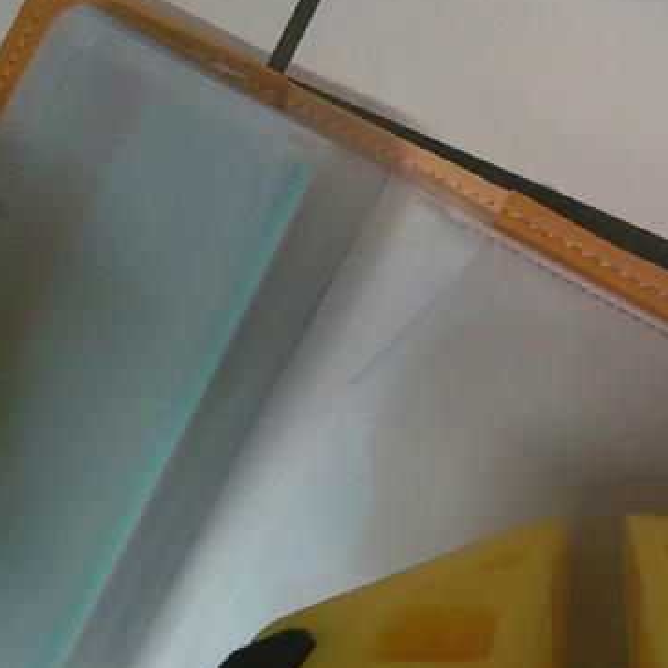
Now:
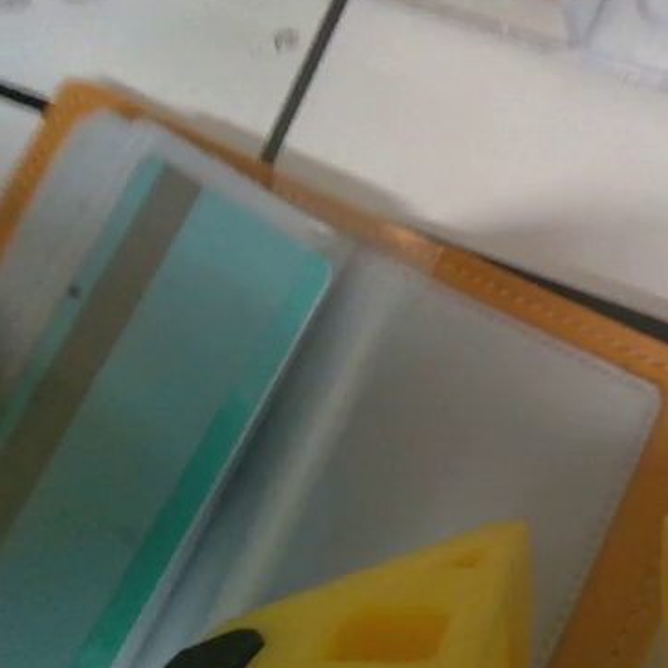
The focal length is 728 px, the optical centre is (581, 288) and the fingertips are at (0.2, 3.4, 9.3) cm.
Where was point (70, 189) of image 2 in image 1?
[35, 99]
